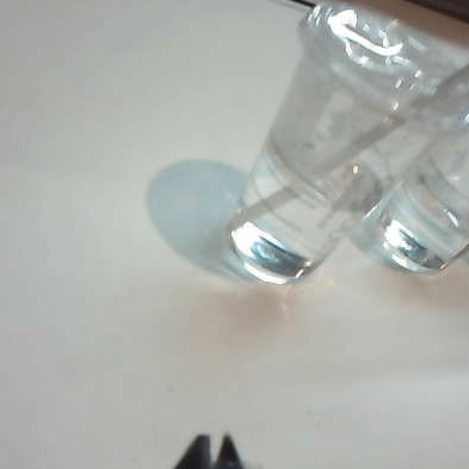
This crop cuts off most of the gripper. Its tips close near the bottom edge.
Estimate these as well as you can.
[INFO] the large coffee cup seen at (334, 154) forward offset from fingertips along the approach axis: 18.6 centimetres
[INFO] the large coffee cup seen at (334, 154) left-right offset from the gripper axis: Right: 4.0 centimetres
